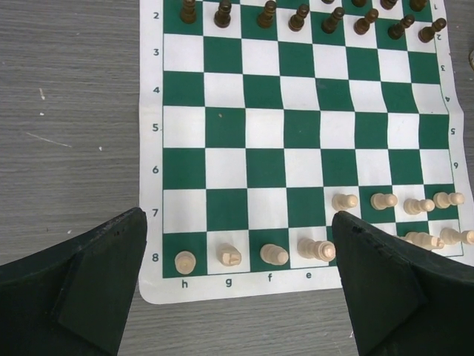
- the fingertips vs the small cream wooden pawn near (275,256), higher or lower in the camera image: higher
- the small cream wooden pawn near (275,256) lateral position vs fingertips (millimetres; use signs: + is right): 27
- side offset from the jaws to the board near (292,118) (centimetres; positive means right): 5.0
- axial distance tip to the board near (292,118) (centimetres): 15.9
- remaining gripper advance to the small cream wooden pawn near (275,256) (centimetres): 3.2
